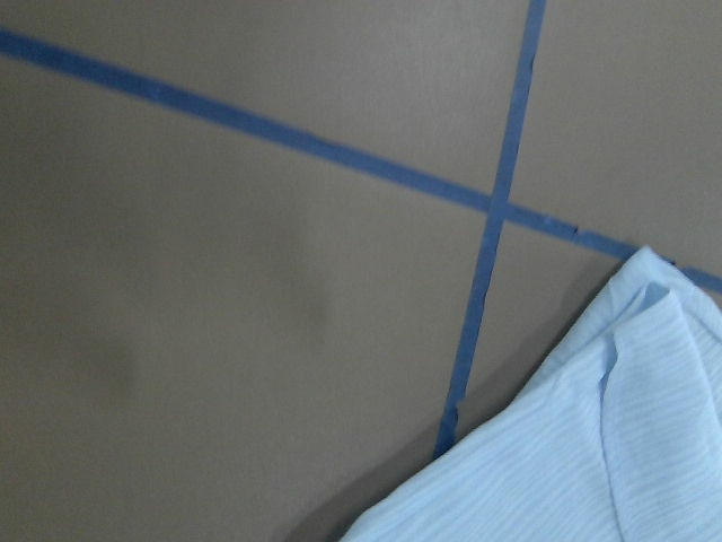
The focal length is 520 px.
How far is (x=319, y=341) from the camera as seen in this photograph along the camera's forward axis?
8.83 inches

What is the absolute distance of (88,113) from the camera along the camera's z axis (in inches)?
7.64

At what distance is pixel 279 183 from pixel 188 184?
3.6 centimetres

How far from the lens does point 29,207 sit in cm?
18.7

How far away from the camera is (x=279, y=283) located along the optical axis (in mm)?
218

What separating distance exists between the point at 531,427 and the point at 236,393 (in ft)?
0.453

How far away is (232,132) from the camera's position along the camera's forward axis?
0.212m

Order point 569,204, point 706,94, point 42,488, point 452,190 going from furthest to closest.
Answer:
point 706,94 → point 569,204 → point 452,190 → point 42,488

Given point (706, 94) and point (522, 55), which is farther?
point (706, 94)

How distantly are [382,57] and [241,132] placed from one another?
74mm

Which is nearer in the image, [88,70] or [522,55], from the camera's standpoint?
[88,70]

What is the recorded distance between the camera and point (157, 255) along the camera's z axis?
20.2cm

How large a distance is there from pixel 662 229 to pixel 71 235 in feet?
0.953

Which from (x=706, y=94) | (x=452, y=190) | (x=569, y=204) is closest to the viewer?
(x=452, y=190)

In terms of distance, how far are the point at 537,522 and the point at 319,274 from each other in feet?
0.517

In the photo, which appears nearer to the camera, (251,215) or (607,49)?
(251,215)

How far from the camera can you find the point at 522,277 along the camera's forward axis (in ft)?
0.857

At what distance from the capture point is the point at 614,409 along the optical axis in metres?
0.265

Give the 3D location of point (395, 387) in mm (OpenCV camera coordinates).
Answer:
(15, 51, 237)

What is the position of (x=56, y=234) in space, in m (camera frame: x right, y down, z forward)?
(-0.110, -0.014, 0.190)

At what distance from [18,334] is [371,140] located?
0.513 ft

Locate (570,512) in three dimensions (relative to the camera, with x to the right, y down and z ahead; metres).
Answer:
(0.102, 0.116, 0.256)

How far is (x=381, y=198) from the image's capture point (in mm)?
235
